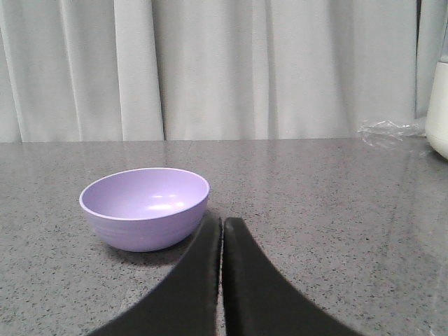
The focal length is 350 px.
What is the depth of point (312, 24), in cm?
71.0
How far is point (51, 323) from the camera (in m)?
0.273
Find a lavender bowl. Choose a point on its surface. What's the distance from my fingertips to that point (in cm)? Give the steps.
Where the fingertips would meet: pixel (223, 245), depth ≈ 12.0 cm
Lavender bowl: pixel (141, 210), depth ≈ 41.3 cm
Ahead = object depth - fingertip depth = 41.3 - 12.0 = 29.3 cm
Right of the fingertips ≈ -9.7 cm
Down from the fingertips ≈ 3.1 cm
Distance = √(ahead² + right² + down²) = √(29.3² + (-9.7)² + 3.1²) = 31.0 cm
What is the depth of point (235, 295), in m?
0.076
